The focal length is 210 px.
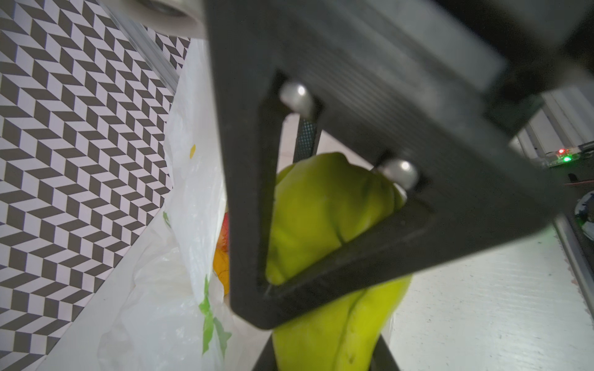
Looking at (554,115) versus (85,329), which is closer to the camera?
(554,115)

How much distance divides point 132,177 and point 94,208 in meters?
0.087

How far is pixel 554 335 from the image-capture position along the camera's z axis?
0.175 m

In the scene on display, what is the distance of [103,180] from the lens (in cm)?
42.1

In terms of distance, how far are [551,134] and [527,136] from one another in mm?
25

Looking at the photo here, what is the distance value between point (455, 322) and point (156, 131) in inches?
26.35

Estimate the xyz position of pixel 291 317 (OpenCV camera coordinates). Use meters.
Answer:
(-0.008, 0.033, 0.062)

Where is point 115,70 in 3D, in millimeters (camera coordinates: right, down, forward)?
(-429, -260, 443)

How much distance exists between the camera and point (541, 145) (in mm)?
273

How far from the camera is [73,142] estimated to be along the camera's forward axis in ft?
1.264

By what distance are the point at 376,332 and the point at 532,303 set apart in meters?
0.229

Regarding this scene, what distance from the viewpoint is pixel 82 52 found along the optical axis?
0.401m

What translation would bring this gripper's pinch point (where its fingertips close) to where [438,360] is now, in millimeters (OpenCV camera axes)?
(112, 85, 96)

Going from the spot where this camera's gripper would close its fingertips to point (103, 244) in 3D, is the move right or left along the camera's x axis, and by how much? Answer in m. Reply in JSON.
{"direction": "left", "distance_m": 0.430}

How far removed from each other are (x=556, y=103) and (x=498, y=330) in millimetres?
326

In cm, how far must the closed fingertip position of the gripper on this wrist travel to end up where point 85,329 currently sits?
46.5

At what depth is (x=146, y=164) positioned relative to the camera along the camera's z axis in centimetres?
48.8

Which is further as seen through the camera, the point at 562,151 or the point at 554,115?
the point at 554,115

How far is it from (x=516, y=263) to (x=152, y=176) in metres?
0.675

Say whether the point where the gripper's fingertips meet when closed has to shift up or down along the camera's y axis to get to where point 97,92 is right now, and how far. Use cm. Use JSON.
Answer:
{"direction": "up", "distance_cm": 25.3}

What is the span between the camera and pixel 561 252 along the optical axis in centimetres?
20.6

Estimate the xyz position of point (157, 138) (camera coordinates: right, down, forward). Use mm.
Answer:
(-393, -144, 512)

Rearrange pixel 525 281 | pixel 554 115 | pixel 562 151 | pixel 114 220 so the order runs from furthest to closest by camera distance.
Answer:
pixel 114 220 → pixel 554 115 → pixel 562 151 → pixel 525 281

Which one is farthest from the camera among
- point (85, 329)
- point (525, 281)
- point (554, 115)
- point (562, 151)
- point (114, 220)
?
point (114, 220)

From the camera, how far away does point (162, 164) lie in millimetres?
521

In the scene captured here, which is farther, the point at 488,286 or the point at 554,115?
the point at 554,115

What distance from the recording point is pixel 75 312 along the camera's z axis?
37.8 centimetres
